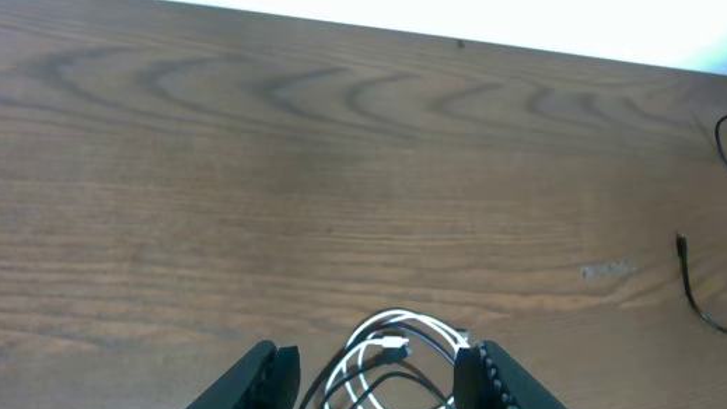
In this picture, how far from the camera is the point at column 205, row 248? Answer in a sentence. It's roughly 410 mm from the lens.
Could you tell me how far apart the point at column 534, row 349 and the point at column 659, row 109 really are? Answer in a sentence. They're about 425 mm apart.
Distance from camera: which is greater, the point at column 534, row 349 or the point at column 123, row 385? Tell me briefly. Probably the point at column 534, row 349.
Can you tell if the point at column 659, row 109 is closer to the camera than the point at column 137, row 213? no
